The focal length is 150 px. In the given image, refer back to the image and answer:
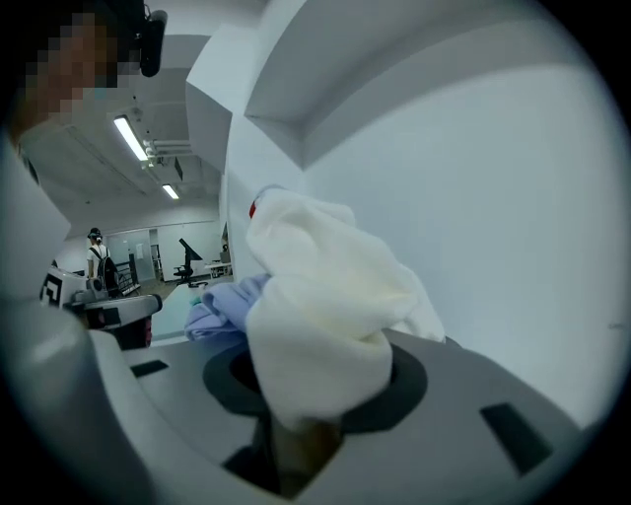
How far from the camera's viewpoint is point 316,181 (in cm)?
32.4

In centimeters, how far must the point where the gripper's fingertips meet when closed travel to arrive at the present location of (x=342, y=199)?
22.8

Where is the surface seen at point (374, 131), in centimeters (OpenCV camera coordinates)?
(9.5, -18.5, 18.7)

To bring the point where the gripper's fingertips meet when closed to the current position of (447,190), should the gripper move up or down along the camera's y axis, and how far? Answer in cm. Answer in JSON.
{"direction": "up", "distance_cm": 12.0}

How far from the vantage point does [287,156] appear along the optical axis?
0.342 metres

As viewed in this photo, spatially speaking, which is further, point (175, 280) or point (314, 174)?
point (175, 280)

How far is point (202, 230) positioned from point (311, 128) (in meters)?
5.405

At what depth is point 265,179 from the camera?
0.316 metres

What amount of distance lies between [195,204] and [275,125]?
5434mm

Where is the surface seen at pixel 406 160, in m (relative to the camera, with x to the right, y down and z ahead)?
(0.123, -0.118, 0.160)

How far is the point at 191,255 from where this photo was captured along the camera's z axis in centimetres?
124.7

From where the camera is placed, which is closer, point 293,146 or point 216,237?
point 293,146

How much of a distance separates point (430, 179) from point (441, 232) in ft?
0.215

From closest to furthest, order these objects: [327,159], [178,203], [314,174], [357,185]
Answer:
[357,185] → [327,159] → [314,174] → [178,203]

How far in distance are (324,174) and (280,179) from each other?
11.2 cm

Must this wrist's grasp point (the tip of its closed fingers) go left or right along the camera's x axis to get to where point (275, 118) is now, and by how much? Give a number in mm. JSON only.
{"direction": "left", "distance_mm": 91}

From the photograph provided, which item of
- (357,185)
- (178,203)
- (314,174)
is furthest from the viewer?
(178,203)

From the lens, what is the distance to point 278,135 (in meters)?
0.324

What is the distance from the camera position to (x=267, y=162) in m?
0.317

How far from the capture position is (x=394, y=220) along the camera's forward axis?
191mm

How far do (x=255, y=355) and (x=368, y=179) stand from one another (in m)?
0.252

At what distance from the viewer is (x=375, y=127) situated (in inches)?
7.23

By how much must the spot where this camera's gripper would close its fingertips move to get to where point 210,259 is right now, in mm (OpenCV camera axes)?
(-3448, 291, 4297)

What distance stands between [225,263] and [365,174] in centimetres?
309.6

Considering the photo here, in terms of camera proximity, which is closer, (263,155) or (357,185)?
(357,185)

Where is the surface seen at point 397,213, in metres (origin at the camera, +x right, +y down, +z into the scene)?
(0.116, -0.050, 0.186)

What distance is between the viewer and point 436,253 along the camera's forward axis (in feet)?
0.491
